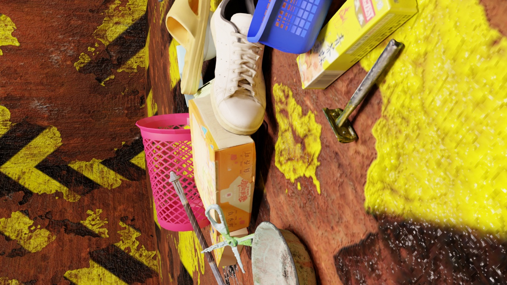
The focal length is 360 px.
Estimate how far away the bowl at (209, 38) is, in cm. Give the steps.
Edge pixels: (210, 11), (210, 59)
Actual span ~ 10.3 cm
Span in pixels = 59 - 11 = 48 px
Distance = focal length * actual span / span in pixels = 360 * 10.3 / 48 = 77.3 cm
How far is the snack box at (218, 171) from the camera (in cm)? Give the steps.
Edge pixels: (191, 100), (246, 226)
Actual span ~ 23.8 cm
Span in pixels = sqrt((246 - 191)**2 + (226 - 100)**2) = 137 px
Distance = focal length * actual span / span in pixels = 360 * 23.8 / 137 = 62.5 cm
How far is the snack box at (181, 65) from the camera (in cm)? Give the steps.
Edge pixels: (179, 45), (191, 99)
Actual span ~ 13.5 cm
Span in pixels = sqrt((191 - 179)**2 + (99 - 45)**2) = 55 px
Distance = focal length * actual span / span in pixels = 360 * 13.5 / 55 = 88.4 cm
